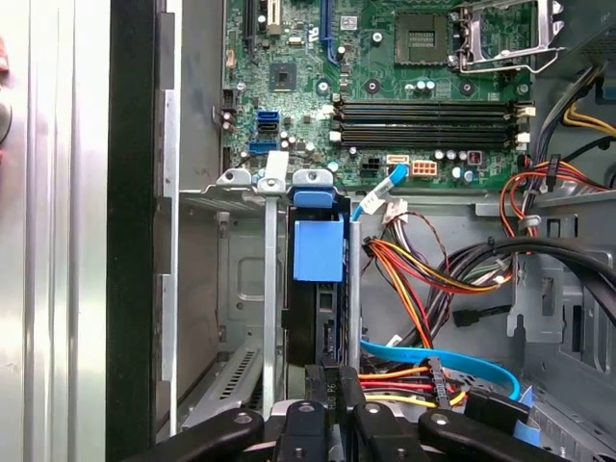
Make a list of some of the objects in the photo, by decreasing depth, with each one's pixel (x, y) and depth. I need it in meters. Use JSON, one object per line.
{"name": "green motherboard", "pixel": [356, 89], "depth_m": 0.302}
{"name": "black RAM slot", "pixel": [395, 137], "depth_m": 0.297}
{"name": "black RAM slot", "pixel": [346, 128], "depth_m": 0.296}
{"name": "black RAM slot", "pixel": [352, 112], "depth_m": 0.296}
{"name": "black RAM slot", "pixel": [419, 140], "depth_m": 0.295}
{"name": "metal CPU socket bracket", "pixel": [472, 59], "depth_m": 0.295}
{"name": "black RAM slot", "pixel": [433, 118], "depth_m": 0.295}
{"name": "black RAM slot", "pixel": [461, 143], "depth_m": 0.293}
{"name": "black RAM slot", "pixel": [505, 107], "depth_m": 0.292}
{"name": "multicolored wire bundle", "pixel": [566, 171], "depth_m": 0.260}
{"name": "multicolored wire bundle", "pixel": [393, 255], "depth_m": 0.251}
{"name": "black cable bundle", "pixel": [598, 277], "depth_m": 0.210}
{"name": "multicolored wire bundle", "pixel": [405, 386], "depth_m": 0.164}

